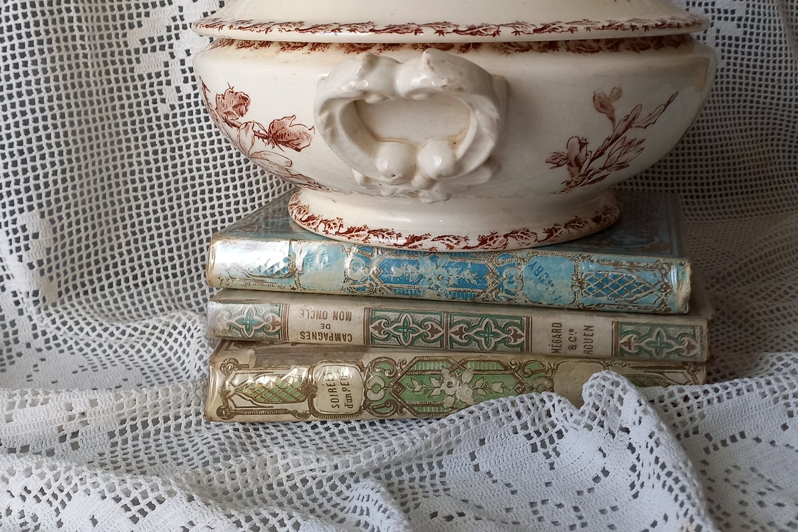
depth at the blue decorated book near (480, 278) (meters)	0.594
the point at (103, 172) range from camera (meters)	0.756
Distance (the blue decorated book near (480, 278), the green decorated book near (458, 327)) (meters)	0.024
